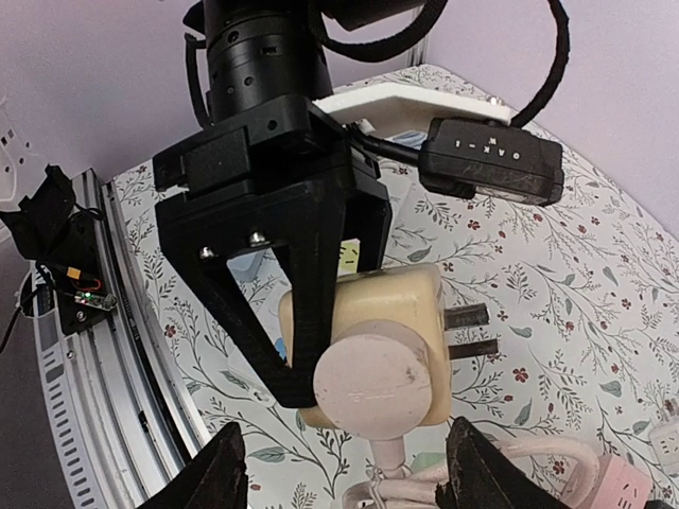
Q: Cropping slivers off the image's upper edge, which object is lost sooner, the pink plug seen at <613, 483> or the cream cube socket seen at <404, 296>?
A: the cream cube socket
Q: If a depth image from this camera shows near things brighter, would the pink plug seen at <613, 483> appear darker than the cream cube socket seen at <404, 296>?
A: yes
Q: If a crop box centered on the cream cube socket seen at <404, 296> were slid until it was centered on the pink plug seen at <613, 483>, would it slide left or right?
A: right
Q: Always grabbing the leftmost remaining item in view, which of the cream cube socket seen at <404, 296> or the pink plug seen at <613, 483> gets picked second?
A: the pink plug
